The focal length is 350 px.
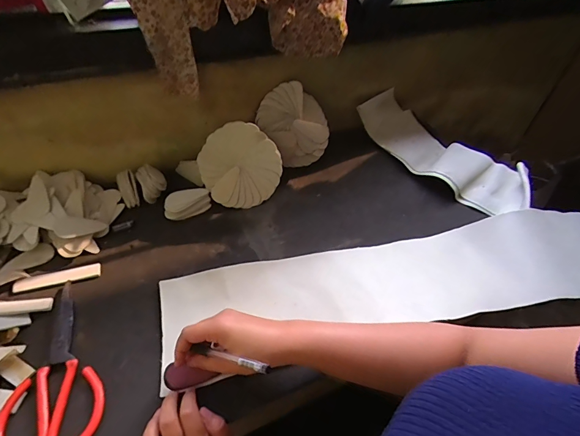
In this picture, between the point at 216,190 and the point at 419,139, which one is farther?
the point at 419,139

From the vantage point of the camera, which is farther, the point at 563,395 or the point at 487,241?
the point at 487,241

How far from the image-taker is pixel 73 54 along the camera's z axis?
1.622 feet

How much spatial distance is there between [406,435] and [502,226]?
422mm

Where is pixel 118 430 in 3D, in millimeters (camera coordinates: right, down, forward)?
(-182, 225, 369)

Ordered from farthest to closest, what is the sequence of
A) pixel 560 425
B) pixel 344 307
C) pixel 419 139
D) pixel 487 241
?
pixel 419 139 → pixel 487 241 → pixel 344 307 → pixel 560 425

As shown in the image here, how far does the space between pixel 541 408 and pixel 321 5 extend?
1.971 ft

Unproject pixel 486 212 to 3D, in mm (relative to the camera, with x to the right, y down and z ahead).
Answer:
(348, -9, 617)

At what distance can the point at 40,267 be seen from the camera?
502 millimetres

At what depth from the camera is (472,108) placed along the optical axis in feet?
3.072

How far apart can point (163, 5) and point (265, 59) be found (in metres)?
0.171

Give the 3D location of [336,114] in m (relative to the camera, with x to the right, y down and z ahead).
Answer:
(0.097, -0.215, 0.722)

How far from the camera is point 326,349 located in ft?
1.208

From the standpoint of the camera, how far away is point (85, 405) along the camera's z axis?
15.01 inches

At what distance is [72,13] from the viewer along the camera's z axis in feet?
1.554

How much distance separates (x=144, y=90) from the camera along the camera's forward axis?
0.553 metres

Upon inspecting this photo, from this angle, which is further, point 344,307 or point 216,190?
point 216,190

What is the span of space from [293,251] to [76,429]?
33.5 cm

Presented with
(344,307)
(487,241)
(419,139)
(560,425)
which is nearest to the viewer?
(560,425)

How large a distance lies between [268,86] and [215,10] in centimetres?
17.2

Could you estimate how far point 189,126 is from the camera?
626mm

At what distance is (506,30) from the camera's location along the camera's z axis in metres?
0.777

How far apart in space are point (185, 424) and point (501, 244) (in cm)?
51.3
